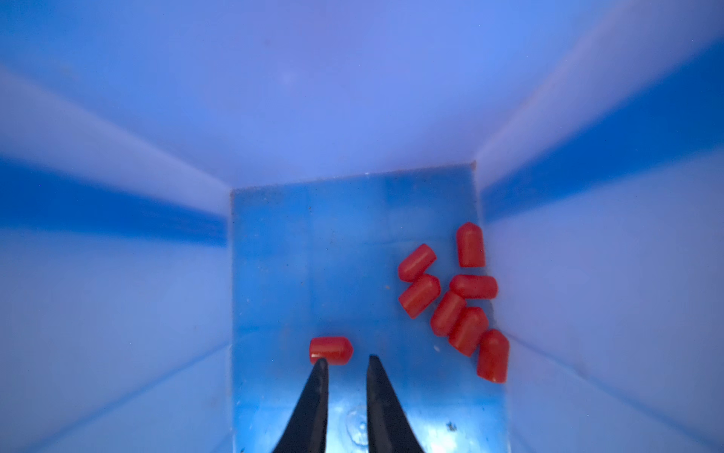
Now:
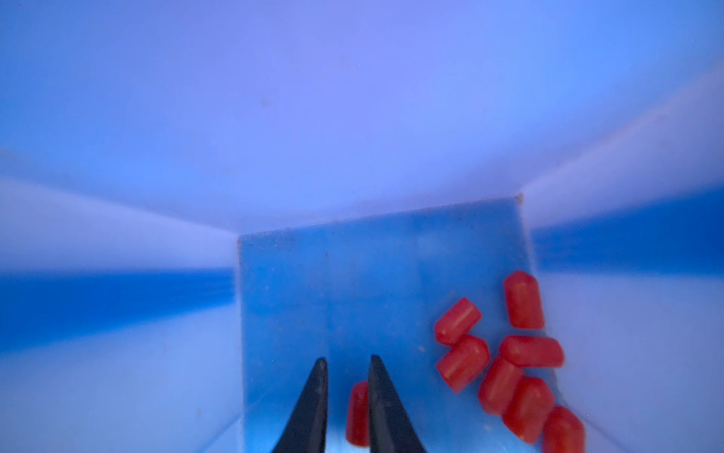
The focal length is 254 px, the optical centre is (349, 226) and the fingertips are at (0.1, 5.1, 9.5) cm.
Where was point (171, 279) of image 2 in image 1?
[174, 211]
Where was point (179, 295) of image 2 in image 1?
[181, 226]
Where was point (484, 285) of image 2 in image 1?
[440, 234]
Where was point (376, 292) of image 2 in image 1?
[351, 240]
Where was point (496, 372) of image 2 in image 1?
[445, 303]
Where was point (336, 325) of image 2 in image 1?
[315, 268]
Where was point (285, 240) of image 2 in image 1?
[273, 194]
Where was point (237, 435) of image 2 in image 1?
[225, 359]
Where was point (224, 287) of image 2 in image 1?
[218, 231]
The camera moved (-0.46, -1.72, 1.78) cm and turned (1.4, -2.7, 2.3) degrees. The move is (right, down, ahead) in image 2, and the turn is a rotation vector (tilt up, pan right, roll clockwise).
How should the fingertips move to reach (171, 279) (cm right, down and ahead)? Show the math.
Match in image 1: (174, 211)
Lens distortion: small, but non-square pixels can throw off triangulation
Depth ≈ 8.7 cm
Right of the camera = (x − centre x) × depth / focal length = (171 − 349) × 8.7 / 254 = -6.1 cm
Down from the camera = (y − centre y) × depth / focal length = (279 − 226) × 8.7 / 254 = 1.8 cm
From the fingertips = (right, down, depth) − fingertips = (-6.1, 1.8, 8.7) − (0.1, 5.1, 9.5) = (-6.2, -3.3, -0.8) cm
Between the fingers? no
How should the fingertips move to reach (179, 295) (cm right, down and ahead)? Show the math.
Match in image 1: (181, 226)
Lens distortion: small, but non-square pixels can throw off triangulation
Depth ≈ 8.9 cm
Right of the camera = (x − centre x) × depth / focal length = (179 − 349) × 8.9 / 254 = -6.0 cm
Down from the camera = (y − centre y) × depth / focal length = (295 − 226) × 8.9 / 254 = 2.4 cm
From the fingertips = (right, down, depth) − fingertips = (-6.0, 2.4, 8.9) − (0.1, 5.1, 9.5) = (-6.1, -2.7, -0.6) cm
Between the fingers? no
